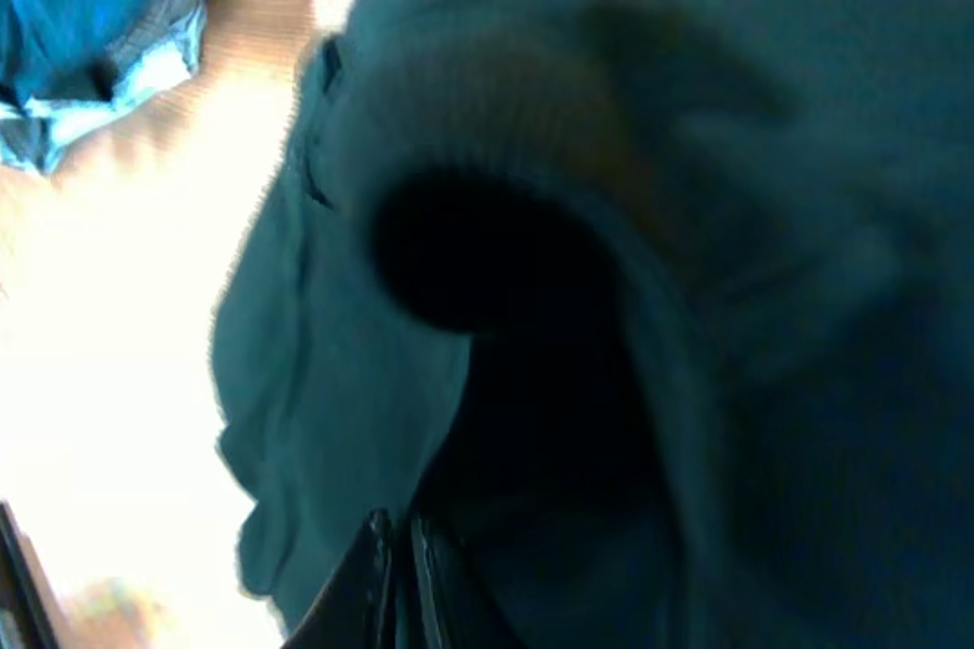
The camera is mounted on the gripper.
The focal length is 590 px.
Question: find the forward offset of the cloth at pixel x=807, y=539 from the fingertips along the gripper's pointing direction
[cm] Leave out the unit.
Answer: 1.5

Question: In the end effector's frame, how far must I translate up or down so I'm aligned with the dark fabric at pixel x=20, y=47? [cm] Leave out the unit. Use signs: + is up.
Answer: 7.6

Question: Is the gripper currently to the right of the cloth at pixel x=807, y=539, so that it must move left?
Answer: no

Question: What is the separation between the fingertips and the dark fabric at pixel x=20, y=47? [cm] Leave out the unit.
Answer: 32.4

